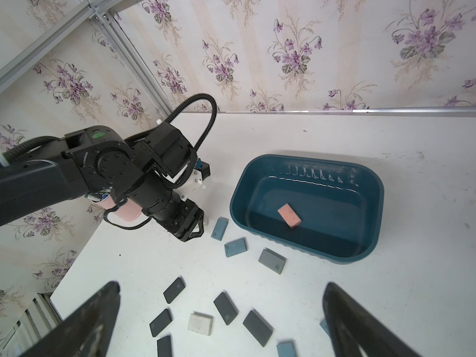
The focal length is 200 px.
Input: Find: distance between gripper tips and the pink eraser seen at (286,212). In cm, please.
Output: 34.8 cm
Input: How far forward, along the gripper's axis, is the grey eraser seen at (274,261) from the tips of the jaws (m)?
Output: 0.214 m
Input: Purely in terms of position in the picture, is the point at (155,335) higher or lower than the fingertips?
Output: Lower
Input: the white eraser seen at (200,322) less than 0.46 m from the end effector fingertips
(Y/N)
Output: Y
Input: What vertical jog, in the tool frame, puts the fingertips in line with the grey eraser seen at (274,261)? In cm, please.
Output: Down by 21.2 cm
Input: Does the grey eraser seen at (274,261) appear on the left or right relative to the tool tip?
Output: Right
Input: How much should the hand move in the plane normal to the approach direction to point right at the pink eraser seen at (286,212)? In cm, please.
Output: Right by 13.9 cm, then down by 15.5 cm
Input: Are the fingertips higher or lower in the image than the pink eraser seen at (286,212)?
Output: Lower
